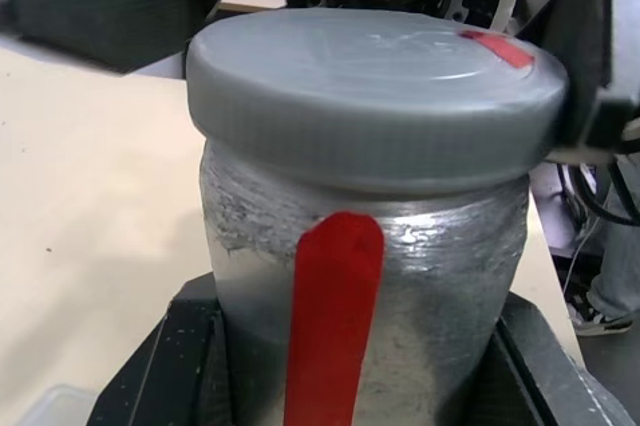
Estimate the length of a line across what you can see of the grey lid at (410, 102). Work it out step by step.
Real size ≈ 4.2 cm
Edge pixels: (189, 86), (555, 114)
Apparent size = √((555 − 189)² + (114 − 86)²) = 367 px
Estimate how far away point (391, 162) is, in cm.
5.4
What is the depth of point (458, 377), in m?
0.07
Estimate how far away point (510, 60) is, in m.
0.07
